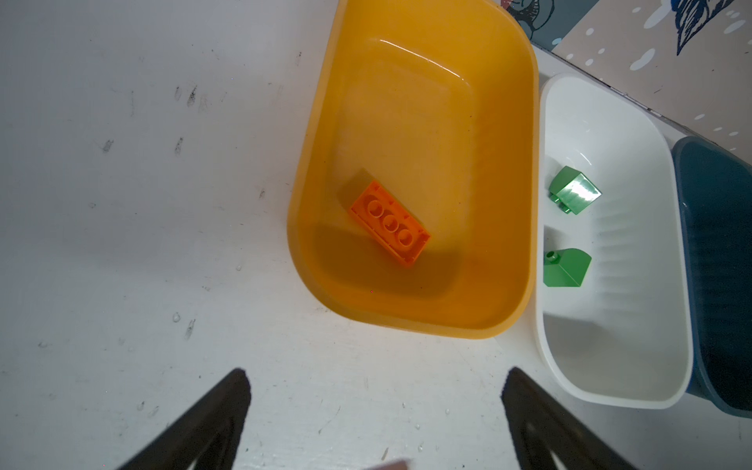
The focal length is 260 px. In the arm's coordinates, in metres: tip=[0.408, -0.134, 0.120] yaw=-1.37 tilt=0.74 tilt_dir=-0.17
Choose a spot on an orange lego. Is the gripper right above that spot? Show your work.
Orange lego: at (377, 211)
Where the gripper would land: (325, 335)
Offset right in the picture ≈ 0.035 m
Offset up in the picture ≈ 0.086 m
Picture right, in the arm's axes = (cos(yaw), sin(yaw)) = (cos(-1.37), sin(-1.37)) = (0.199, -0.980)
Picture up, in the arm's axes = (-sin(yaw), cos(yaw)) = (0.980, 0.199)
Move = offset right × picture right + offset up × picture up = 0.035 × (0.199, -0.980) + 0.086 × (0.980, 0.199) = (0.091, -0.017) m
Goal = tip + move = (0.408, -0.134) + (0.091, -0.017) = (0.499, -0.151) m
Length of the move = √(0.091² + (-0.017)²) = 0.093 m
Lined up (within 0.02 m)? 0.093 ≥ 0.02, so no
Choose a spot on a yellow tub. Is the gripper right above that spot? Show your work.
Yellow tub: at (424, 114)
Where the gripper would land: (325, 335)
Offset right in the picture ≈ 0.086 m
Offset up in the picture ≈ 0.181 m
Picture right, in the arm's axes = (cos(yaw), sin(yaw)) = (cos(-1.37), sin(-1.37)) = (0.199, -0.980)
Picture up, in the arm's axes = (-sin(yaw), cos(yaw)) = (0.980, 0.199)
Move = offset right × picture right + offset up × picture up = 0.086 × (0.199, -0.980) + 0.181 × (0.980, 0.199) = (0.194, -0.048) m
Goal = tip + move = (0.408, -0.134) + (0.194, -0.048) = (0.602, -0.182) m
Length of the move = √(0.194² + (-0.048)²) = 0.200 m
Lined up (within 0.02 m)? 0.200 ≥ 0.02, so no
